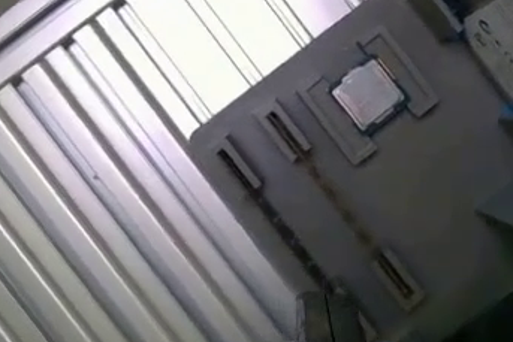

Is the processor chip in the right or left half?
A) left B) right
B
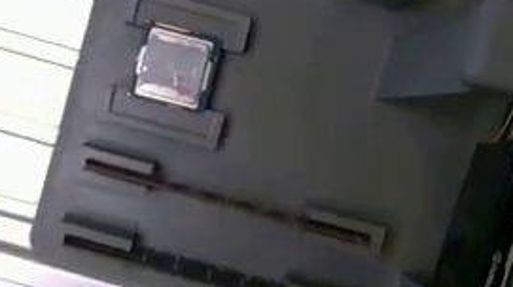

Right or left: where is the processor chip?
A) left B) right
A
